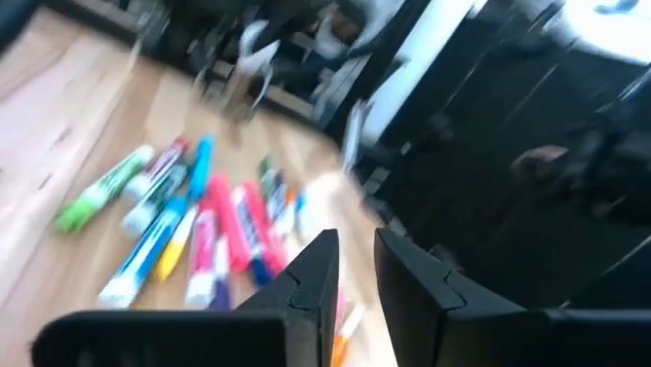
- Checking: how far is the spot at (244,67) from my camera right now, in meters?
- ~0.553 m
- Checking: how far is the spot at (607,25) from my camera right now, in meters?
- ~2.931 m
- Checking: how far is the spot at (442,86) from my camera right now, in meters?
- ~2.790 m
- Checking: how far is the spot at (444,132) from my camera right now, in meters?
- ~0.827 m
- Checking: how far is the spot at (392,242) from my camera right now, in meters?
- ~0.093 m
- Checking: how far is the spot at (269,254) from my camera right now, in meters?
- ~0.312 m
